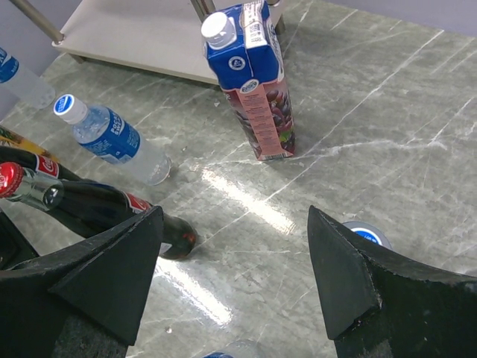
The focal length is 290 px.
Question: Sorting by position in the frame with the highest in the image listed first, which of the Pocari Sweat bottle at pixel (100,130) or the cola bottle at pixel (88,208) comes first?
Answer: The Pocari Sweat bottle

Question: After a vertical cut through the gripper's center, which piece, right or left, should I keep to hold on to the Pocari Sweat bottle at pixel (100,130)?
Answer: Left

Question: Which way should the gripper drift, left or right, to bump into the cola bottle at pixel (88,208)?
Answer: Left

